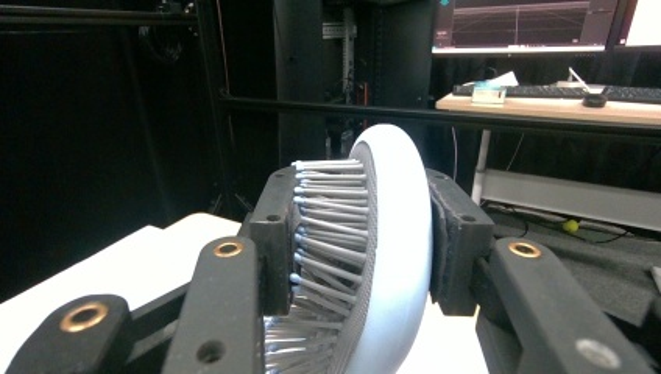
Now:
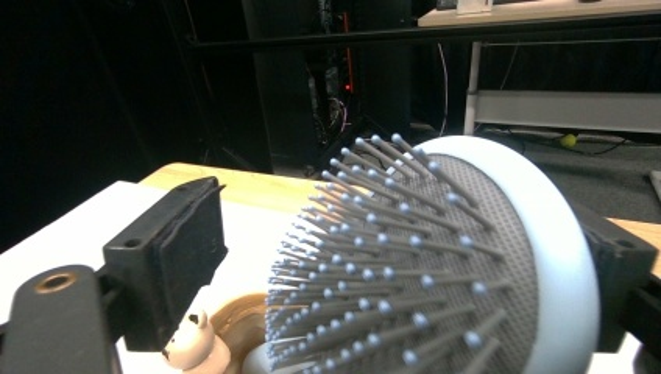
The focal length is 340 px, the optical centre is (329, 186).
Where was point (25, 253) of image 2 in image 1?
[57, 287]
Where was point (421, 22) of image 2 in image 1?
[438, 105]
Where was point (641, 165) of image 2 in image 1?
[643, 260]
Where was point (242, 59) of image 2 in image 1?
[268, 116]
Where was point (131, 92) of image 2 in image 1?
[160, 133]
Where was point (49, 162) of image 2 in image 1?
[72, 191]
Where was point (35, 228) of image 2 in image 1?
[43, 253]
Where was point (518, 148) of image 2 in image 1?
[520, 228]
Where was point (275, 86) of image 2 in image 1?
[294, 143]
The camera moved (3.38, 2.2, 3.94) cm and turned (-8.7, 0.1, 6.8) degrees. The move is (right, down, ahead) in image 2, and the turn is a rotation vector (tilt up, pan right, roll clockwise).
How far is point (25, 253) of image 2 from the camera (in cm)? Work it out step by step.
Match in image 1: (57, 287)
Lens distortion: small
Without the rotation = (57, 287) rotated by (8.7, -0.1, -6.8) degrees = (77, 263)
Disparity in x = 77 - 25 = 52 px
Pixels from centre = 77 - 329 = -252 px
Depth = (focal length * move right - pixels from centre * move ahead) / disparity = (340 * 3.38 - (-252) * 3.94) / 52 = (1149.2 - (-992.88)) / 52 = 2142.08 / 52 = 41.2 cm
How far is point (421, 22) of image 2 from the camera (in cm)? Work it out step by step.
Match in image 1: (438, 105)
Lens distortion: small
Without the rotation = (438, 105) rotated by (8.7, -0.1, -6.8) degrees = (429, 35)
Disparity in y = 35 - 22 = 13 px
Pixels from centre = 35 - 186 = -151 px
Depth = (focal length * move down - pixels from centre * move ahead) / disparity = (340 * 2.2 - (-151) * 3.94) / 13 = (748 - (-594.94)) / 13 = 1342.94 / 13 = 103.3 cm
